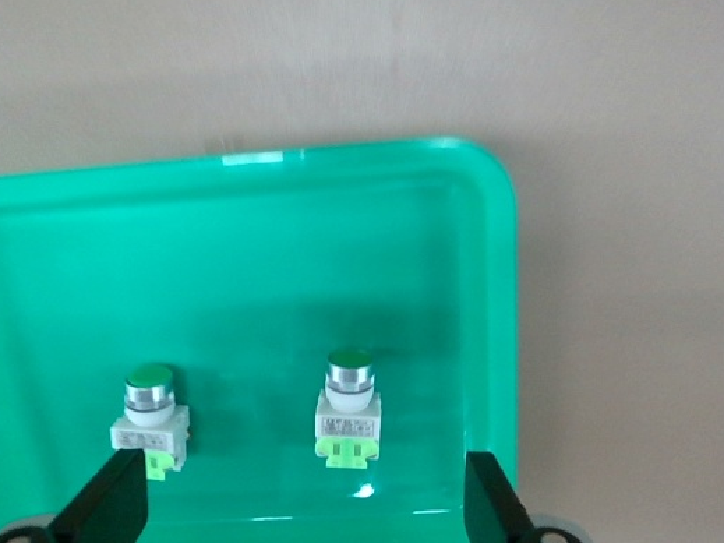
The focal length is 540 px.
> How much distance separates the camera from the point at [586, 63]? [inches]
10.5 inches.
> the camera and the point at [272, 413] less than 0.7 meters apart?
Yes.
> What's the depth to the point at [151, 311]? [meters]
0.311 meters.
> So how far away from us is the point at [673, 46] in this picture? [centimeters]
26.4 centimeters.
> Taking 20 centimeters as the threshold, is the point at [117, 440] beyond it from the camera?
Yes.
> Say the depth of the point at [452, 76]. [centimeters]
26.9 centimeters.
